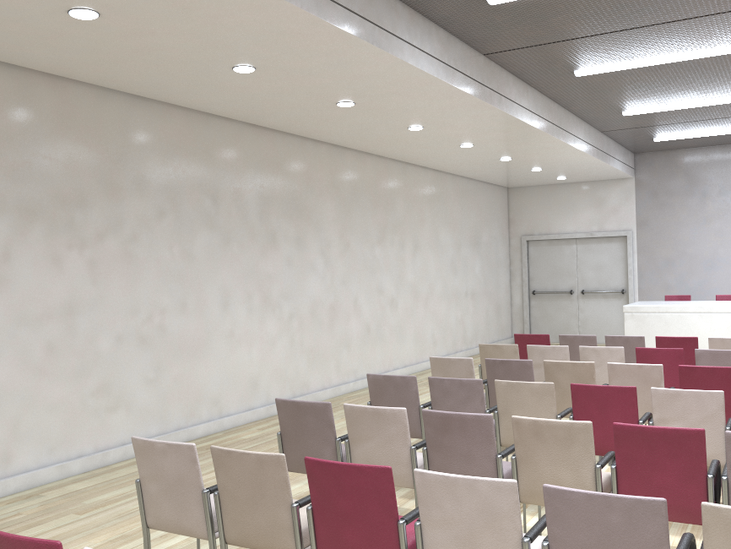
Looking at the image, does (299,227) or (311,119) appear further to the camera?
(299,227)

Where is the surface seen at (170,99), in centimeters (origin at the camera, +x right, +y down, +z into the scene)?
(-196, -176, 754)

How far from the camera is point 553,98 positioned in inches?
400

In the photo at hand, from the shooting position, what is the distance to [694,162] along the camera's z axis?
1489 centimetres

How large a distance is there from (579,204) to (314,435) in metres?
12.5

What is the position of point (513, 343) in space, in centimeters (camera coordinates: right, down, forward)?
(333, 155, 1679)

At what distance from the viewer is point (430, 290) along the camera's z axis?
13.2m

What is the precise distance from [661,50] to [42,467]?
735 centimetres

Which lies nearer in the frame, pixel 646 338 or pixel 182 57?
pixel 182 57

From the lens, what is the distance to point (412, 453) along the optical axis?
4.54m

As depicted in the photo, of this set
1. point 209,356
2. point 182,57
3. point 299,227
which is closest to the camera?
point 182,57

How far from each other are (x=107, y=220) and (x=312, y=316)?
355 cm

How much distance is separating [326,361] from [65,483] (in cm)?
440

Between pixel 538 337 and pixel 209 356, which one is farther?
pixel 538 337

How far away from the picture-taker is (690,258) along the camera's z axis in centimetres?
1497

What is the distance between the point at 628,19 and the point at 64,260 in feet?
18.4

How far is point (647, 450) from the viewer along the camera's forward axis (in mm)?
3839

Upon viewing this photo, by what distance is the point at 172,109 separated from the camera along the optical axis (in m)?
7.83

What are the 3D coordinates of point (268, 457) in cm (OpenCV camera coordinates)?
(-45, 85, 348)

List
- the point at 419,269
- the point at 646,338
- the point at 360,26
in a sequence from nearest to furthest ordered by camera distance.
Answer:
1. the point at 360,26
2. the point at 646,338
3. the point at 419,269

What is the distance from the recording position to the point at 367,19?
19.2 ft

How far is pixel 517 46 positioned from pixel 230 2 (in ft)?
12.5

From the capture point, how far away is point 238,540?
12.1 feet
